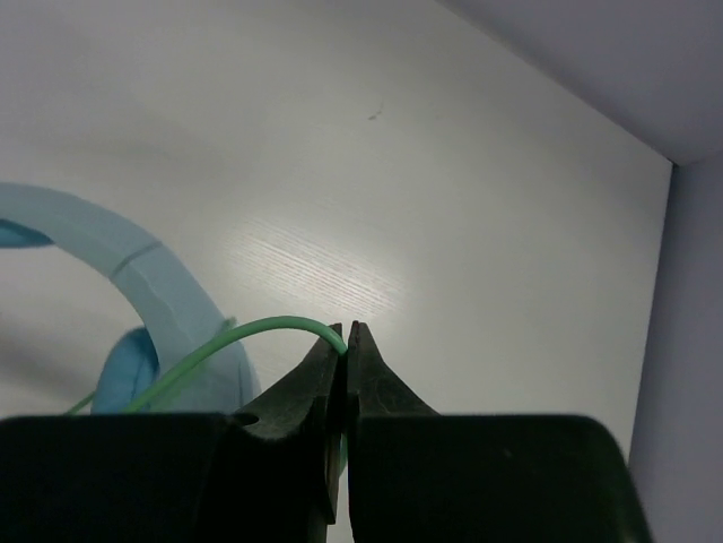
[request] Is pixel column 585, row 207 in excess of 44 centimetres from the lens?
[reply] Yes.
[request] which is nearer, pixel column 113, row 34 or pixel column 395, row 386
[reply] pixel column 395, row 386
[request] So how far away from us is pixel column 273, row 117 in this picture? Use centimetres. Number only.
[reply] 44.4
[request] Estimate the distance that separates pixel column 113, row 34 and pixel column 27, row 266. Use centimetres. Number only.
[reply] 21.9
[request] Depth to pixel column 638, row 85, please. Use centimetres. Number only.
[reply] 57.4
